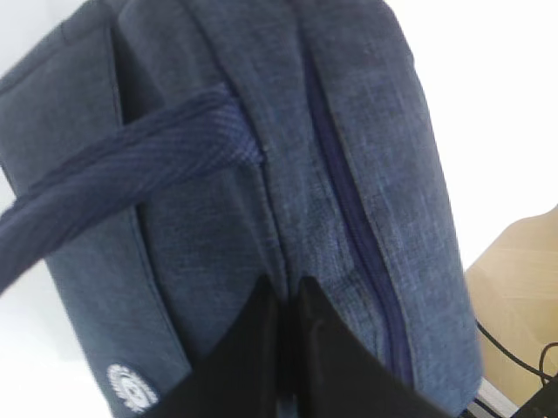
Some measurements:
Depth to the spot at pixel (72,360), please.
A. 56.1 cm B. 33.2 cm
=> B.
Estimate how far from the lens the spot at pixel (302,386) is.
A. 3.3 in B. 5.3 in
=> A.
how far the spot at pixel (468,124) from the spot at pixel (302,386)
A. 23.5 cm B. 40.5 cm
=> B.
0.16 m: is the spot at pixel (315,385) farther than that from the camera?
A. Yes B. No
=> B.
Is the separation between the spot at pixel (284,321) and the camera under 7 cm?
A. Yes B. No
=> B.
